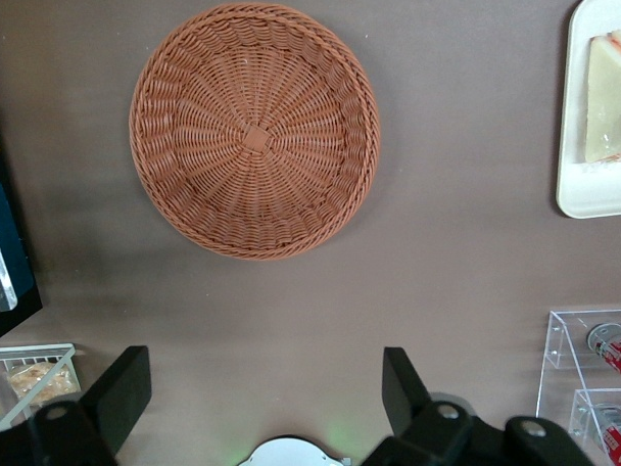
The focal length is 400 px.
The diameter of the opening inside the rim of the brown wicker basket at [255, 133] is 27.4 centimeters.
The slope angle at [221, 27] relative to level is 52 deg.
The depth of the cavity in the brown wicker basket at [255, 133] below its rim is 4.7 centimeters.
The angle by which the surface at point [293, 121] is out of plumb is 84 deg.
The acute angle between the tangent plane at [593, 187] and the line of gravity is 89 deg.
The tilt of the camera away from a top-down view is 20 deg.
